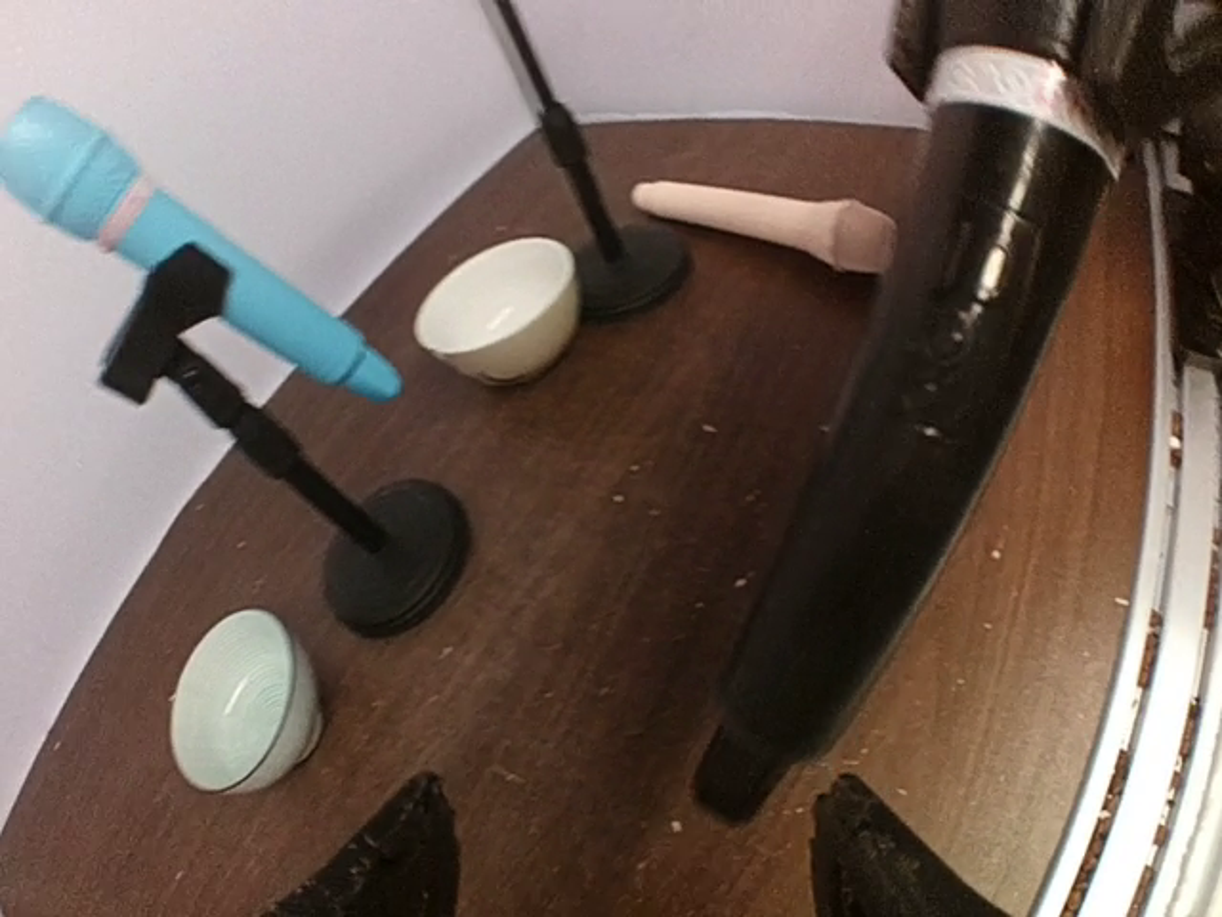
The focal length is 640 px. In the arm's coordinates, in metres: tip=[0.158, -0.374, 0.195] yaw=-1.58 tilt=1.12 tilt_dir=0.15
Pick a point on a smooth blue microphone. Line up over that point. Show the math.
Smooth blue microphone: at (107, 214)
Spot straight below the gripper: (769, 866)
Gap right in the image ≈ -0.187 m
Gap up in the image ≈ 0.173 m
Image right, in the arm's axes = (cos(yaw), sin(yaw)) = (cos(-1.58), sin(-1.58)) = (-0.009, -1.000)
Image up, in the arm's axes = (-sin(yaw), cos(yaw)) = (1.000, -0.009)
Move = gap right · image right + gap up · image up = -0.187 · (-0.009, -1.000) + 0.173 · (1.000, -0.009) = (0.175, 0.185) m
Goal = tip + move = (0.158, -0.374) + (0.175, 0.185) = (0.333, -0.189) m
Length of the move = √(0.175² + 0.185²) = 0.255 m
Lined up before the move (within 0.02 m)? 0.255 ≥ 0.02, so no
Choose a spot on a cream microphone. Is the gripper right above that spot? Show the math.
Cream microphone: at (846, 234)
Spot straight below the gripper: (769, 866)
Gap right in the image ≈ 0.099 m
Gap up in the image ≈ 0.345 m
Image right, in the arm's axes = (cos(yaw), sin(yaw)) = (cos(-1.58), sin(-1.58)) = (-0.009, -1.000)
Image up, in the arm's axes = (-sin(yaw), cos(yaw)) = (1.000, -0.009)
Move = gap right · image right + gap up · image up = 0.099 · (-0.009, -1.000) + 0.345 · (1.000, -0.009) = (0.344, -0.102) m
Goal = tip + move = (0.158, -0.374) + (0.344, -0.102) = (0.502, -0.476) m
Length of the move = √(0.344² + (-0.102)²) = 0.359 m
Lined up (within 0.02 m)? 0.359 ≥ 0.02, so no
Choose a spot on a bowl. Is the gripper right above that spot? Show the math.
Bowl: at (249, 715)
Spot straight below the gripper: (769, 866)
Gap right in the image ≈ -0.302 m
Gap up in the image ≈ 0.072 m
Image right, in the arm's axes = (cos(yaw), sin(yaw)) = (cos(-1.58), sin(-1.58)) = (-0.009, -1.000)
Image up, in the arm's axes = (-sin(yaw), cos(yaw)) = (1.000, -0.009)
Move = gap right · image right + gap up · image up = -0.302 · (-0.009, -1.000) + 0.072 · (1.000, -0.009) = (0.075, 0.301) m
Goal = tip + move = (0.158, -0.374) + (0.075, 0.301) = (0.233, -0.073) m
Length of the move = √(0.075² + 0.301²) = 0.310 m
Lined up (within 0.02 m)? 0.310 ≥ 0.02, so no
